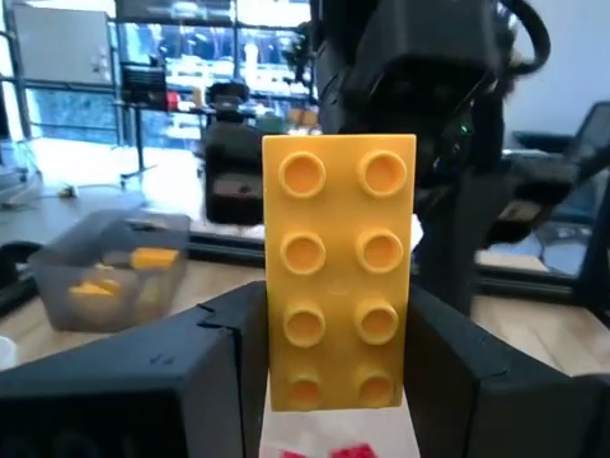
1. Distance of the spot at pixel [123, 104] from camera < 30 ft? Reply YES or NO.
YES
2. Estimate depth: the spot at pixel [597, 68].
11.3 ft
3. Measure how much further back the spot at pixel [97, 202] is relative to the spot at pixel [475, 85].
10.7 ft
